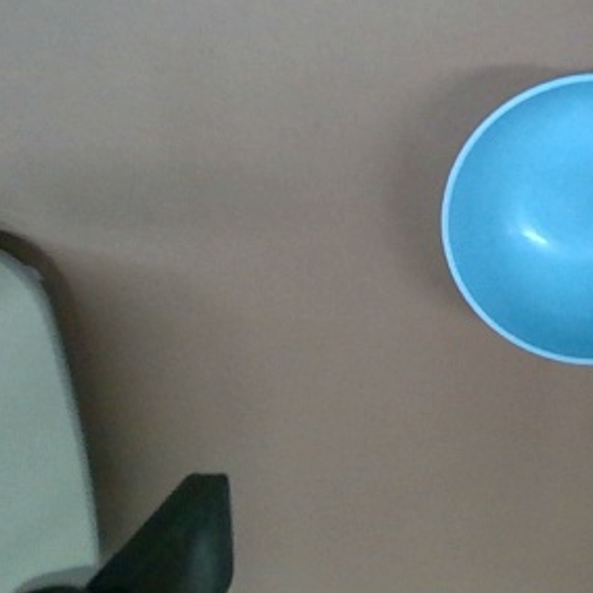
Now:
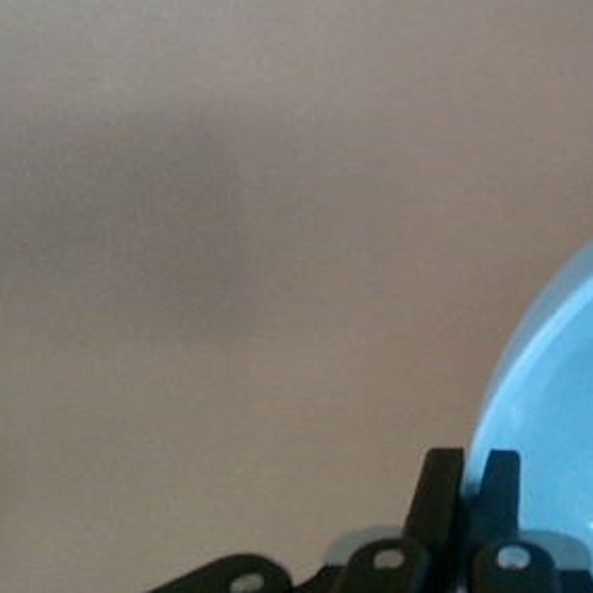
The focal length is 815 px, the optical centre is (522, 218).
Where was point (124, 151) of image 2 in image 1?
[433, 208]
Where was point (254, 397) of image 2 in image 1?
[543, 484]
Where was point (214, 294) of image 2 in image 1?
[514, 371]
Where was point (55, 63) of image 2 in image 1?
[367, 106]
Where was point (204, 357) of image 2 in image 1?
[493, 437]
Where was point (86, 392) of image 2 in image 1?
[360, 464]
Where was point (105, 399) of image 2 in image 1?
[379, 472]
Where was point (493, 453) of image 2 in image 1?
on the gripper
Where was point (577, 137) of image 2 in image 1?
out of view
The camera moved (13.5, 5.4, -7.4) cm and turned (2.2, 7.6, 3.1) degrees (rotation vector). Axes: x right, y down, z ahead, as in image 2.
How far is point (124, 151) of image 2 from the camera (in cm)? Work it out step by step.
Same point in image 1: (433, 208)
Lens distortion: small
With the camera's turn undone = (433, 208) rotated by (-2.2, -7.6, -3.1) degrees = (322, 247)
Disparity in x = 322 − 124 = 198 px
Pixels from centre = 322 − 522 = -200 px
Depth = (focal length × move right − pixels from centre × move ahead) ÷ disparity = (815 × 13.5 − (-200) × (-7.4)) ÷ 198 = (11002.5 − 1480) ÷ 198 = 9522.5 ÷ 198 = 48.1 cm
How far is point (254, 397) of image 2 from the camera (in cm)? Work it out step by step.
Same point in image 1: (543, 484)
Lens distortion: small
With the camera's turn undone = (543, 484) rotated by (-2.2, -7.6, -3.1) degrees = (450, 522)
Disparity in x = 450 − 254 = 196 px
Pixels from centre = 450 − 522 = -72 px
Depth = (focal length × move right − pixels from centre × move ahead) ÷ disparity = (815 × 13.5 − (-72) × (-7.4)) ÷ 196 = (11002.5 − 532.8) ÷ 196 = 10469.7 ÷ 196 = 53.4 cm
